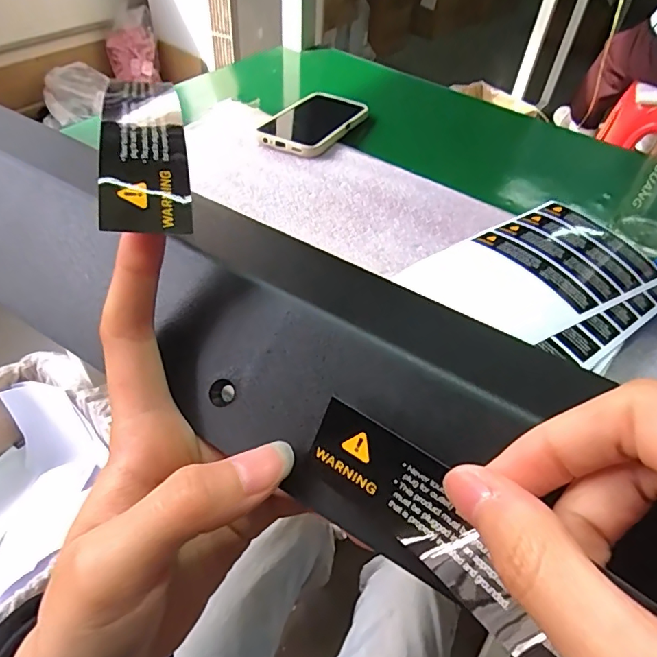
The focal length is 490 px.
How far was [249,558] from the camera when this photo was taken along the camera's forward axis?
0.511 metres

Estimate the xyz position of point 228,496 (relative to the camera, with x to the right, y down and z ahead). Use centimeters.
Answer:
(-2.6, 4.3, 12.7)

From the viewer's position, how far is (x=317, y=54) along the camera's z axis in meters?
0.788

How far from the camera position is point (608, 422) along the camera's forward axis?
102 mm

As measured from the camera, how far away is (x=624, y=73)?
1558 mm

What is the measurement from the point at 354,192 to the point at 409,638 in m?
0.444

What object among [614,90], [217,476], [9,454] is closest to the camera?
[217,476]

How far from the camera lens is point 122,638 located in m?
0.129

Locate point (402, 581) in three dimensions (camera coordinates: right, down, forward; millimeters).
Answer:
(79, 273, 529)

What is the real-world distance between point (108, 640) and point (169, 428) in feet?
0.181

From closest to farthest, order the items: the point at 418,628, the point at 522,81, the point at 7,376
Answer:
the point at 418,628, the point at 7,376, the point at 522,81

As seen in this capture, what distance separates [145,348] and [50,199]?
3.43 inches

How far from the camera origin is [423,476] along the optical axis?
0.417 ft

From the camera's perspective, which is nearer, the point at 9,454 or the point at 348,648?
the point at 348,648

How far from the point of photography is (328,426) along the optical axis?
13.7cm

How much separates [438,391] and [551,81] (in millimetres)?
2494

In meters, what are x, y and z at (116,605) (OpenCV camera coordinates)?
(-0.053, 0.070, 0.123)

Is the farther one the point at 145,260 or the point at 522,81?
the point at 522,81

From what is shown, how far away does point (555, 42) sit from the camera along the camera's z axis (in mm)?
2042

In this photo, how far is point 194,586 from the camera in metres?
0.172

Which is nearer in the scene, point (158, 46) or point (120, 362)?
point (120, 362)

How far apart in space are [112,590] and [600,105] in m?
2.055

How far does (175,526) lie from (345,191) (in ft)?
1.386
